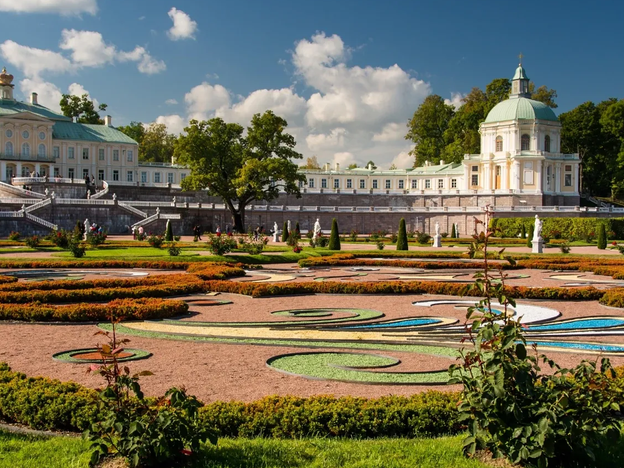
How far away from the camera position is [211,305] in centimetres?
1587

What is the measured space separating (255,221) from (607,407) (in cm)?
6437

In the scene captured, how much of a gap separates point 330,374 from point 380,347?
211 cm

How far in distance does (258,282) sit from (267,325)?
19.6ft

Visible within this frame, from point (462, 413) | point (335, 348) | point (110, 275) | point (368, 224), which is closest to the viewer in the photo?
point (462, 413)

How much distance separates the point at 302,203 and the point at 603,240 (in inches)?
1745

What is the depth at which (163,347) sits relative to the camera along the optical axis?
10.9 metres

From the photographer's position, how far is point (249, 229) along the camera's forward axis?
2587 inches

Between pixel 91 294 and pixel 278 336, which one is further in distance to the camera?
pixel 91 294

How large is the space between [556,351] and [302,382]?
170 inches

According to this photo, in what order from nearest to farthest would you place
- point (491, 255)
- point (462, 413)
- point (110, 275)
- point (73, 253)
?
point (462, 413), point (491, 255), point (110, 275), point (73, 253)

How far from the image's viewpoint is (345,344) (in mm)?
11124

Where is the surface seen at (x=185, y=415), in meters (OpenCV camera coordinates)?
(-1.19, 1.71, 6.43)

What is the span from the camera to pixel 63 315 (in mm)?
13136

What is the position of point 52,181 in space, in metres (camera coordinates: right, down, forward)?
(-23.96, -4.81, 63.84)

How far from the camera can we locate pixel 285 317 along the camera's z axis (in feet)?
45.2

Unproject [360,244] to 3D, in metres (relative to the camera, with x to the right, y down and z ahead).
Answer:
(3.29, 0.74, 46.72)

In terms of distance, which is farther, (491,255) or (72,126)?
(72,126)

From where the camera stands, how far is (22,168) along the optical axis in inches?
2911

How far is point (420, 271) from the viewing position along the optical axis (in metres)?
25.2

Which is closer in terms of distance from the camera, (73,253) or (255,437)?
(255,437)

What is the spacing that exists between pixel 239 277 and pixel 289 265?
4.84 metres

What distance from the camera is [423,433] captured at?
22.0 feet
